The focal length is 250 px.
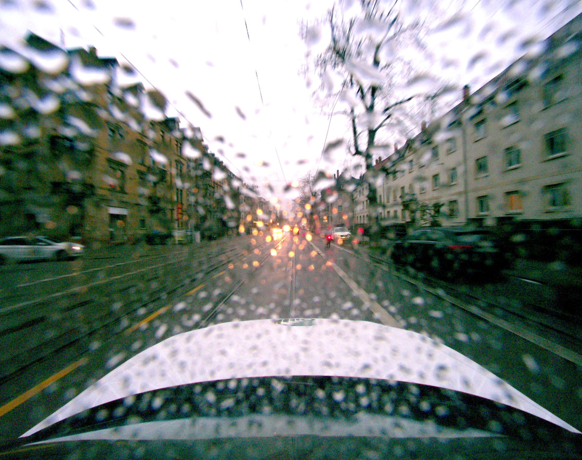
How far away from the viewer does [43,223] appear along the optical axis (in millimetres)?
18450

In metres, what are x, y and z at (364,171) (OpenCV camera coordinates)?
(4.36, -3.41, 14.61)

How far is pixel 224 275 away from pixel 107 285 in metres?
3.37

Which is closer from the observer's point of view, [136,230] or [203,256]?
[203,256]

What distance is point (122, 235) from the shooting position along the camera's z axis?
25.3 metres

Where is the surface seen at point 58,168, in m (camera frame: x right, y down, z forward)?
(-18.87, -4.91, 20.20)

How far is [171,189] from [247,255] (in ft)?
82.6

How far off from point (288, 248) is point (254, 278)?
12.1 m

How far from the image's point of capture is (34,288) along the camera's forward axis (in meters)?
7.67

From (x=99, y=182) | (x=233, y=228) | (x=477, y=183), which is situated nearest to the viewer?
(x=477, y=183)

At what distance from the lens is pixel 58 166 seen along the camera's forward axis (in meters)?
20.2

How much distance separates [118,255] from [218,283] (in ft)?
48.0

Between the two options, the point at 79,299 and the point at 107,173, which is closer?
the point at 79,299

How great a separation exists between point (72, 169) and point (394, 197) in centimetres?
3751

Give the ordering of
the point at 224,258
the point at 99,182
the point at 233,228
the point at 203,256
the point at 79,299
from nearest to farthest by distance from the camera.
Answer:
the point at 79,299 → the point at 224,258 → the point at 203,256 → the point at 99,182 → the point at 233,228

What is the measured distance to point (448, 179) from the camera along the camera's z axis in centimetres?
2396

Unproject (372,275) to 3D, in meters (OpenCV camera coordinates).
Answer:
(2.56, 1.42, 7.90)

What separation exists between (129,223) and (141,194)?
4.65 m

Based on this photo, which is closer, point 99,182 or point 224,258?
point 224,258

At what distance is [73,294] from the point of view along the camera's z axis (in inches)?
261

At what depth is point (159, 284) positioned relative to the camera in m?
7.41

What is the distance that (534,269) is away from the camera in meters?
7.50

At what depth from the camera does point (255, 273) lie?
8.66m
